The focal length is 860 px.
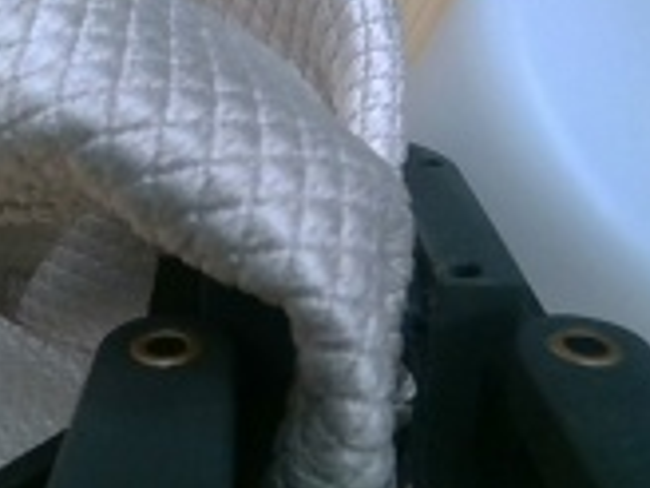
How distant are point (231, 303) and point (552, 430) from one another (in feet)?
0.096

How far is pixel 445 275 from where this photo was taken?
0.076 metres

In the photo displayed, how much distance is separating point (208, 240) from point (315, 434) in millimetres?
20

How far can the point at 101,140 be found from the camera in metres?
0.065

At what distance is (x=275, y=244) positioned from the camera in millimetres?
68

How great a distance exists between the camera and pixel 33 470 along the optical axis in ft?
0.230

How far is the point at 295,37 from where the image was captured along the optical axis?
0.089 metres

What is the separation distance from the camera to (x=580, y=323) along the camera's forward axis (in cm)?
7.8

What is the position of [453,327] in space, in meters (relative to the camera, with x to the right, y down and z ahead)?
(0.011, 0.007, 0.075)

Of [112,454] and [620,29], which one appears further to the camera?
[620,29]

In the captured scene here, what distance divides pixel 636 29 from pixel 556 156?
2.2 cm

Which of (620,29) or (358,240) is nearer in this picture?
(358,240)

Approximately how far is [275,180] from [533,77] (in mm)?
38

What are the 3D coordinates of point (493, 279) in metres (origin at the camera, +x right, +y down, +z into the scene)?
(0.014, 0.003, 0.075)

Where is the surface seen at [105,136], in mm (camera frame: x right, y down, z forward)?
(-17, -8, 65)

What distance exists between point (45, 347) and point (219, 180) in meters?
0.051

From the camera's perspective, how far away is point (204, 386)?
0.069m

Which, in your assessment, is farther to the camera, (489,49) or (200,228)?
(489,49)

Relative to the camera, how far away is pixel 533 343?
7.3 centimetres

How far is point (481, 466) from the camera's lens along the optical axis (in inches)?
3.15
